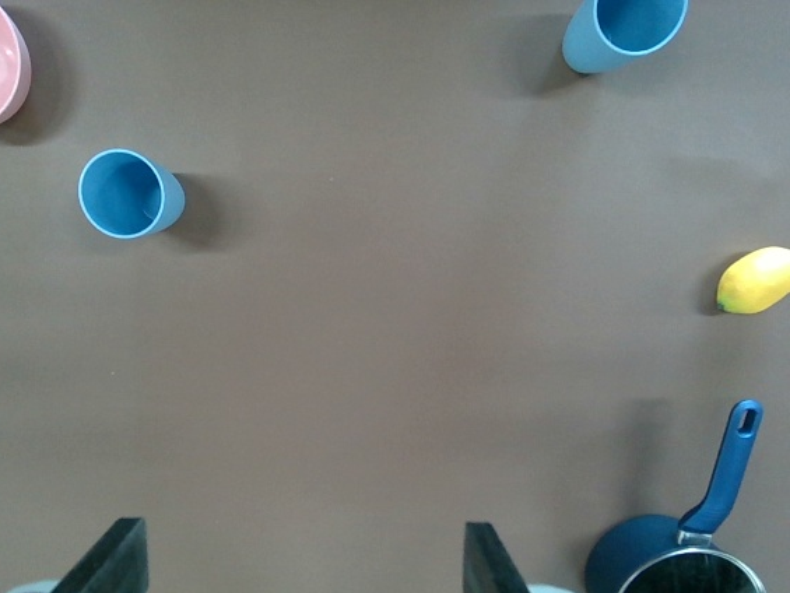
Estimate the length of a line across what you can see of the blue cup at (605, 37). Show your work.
True span ~ 9.9 cm
Edge pixels: (564, 37), (673, 37)
Span in the image = 673 - 564 = 109 px
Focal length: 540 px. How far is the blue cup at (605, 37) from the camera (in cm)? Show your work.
Depth = focal length * true span / span in the image = 540 * 9.9 / 109 = 49.0 cm
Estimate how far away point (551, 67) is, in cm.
55.7
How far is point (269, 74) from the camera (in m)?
0.562
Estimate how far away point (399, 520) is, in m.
0.666
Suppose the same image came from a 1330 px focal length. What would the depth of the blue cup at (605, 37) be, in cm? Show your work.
Depth = focal length * true span / span in the image = 1330 * 9.9 / 109 = 120.8 cm
